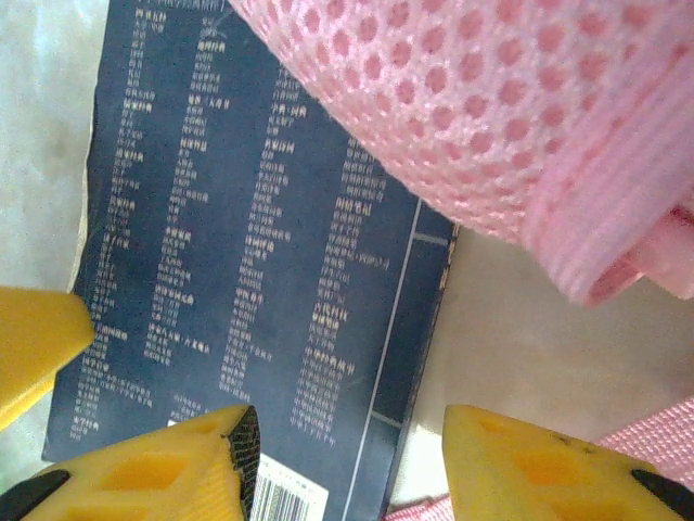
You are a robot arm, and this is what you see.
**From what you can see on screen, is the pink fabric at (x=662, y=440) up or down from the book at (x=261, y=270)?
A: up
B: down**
B

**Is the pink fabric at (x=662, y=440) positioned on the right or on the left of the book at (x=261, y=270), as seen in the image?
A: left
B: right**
B

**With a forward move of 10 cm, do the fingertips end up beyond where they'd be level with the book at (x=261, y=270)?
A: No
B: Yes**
B

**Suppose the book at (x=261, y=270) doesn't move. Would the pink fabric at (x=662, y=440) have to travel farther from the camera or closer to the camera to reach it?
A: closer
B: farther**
B

